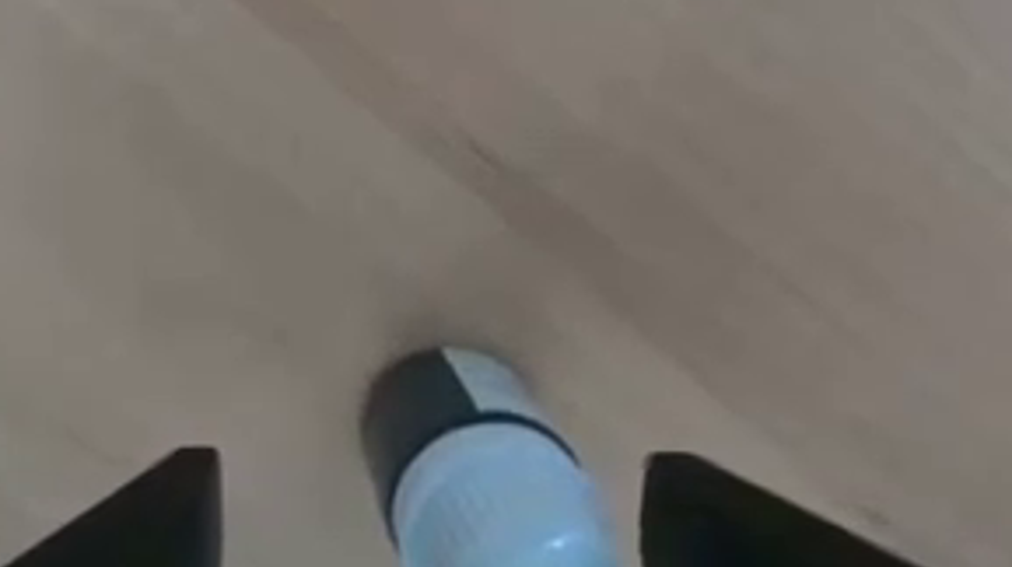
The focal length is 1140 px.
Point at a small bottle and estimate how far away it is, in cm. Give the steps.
Position in the image: (488, 488)
Edge pixels: (399, 551), (597, 490)
Apparent size = sqrt((597 - 399)**2 + (551 - 490)**2) = 207 px
True size ~ 1.7 cm
Distance = focal length * true size / apparent size = 1140 * 1.7 / 207 = 9.4 cm
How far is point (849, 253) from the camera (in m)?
0.125
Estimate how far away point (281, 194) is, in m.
0.119
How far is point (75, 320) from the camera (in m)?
0.120
